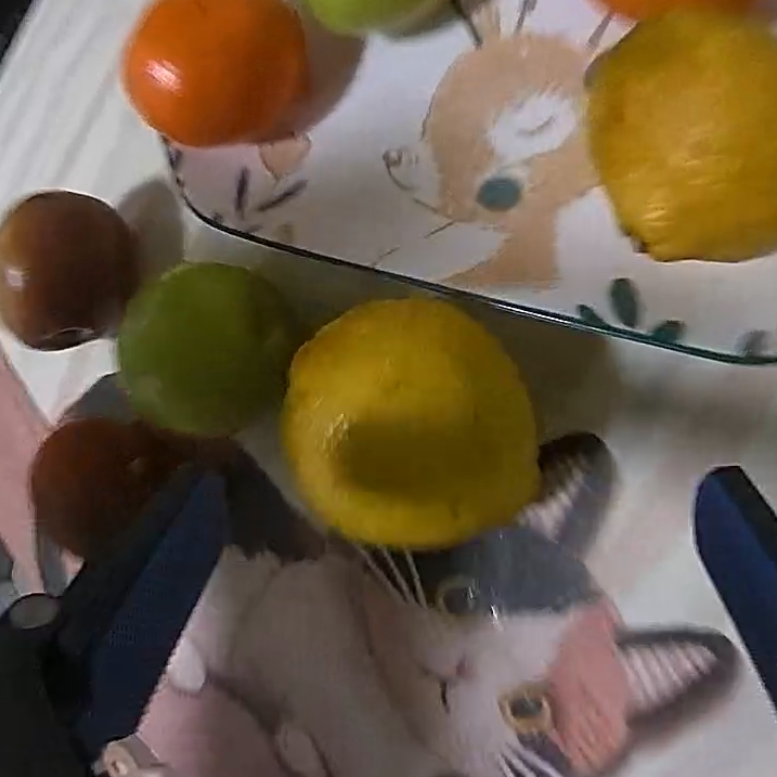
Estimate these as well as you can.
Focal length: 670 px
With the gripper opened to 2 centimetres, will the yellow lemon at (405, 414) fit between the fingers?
No.

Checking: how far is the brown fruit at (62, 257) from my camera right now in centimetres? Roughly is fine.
Roughly 21 centimetres.

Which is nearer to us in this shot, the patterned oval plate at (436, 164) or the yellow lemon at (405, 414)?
The yellow lemon.

